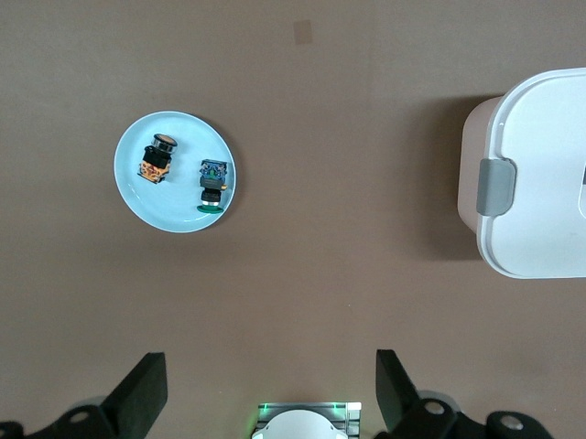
Q1. Which half of a non-mirrored copy of this photo contains the part of the plate at (175, 210), right or left?
A1. left

Q2. Seen through the back of a slide of this image, which side holds the orange switch at (157, 160), left or right?
A2. right

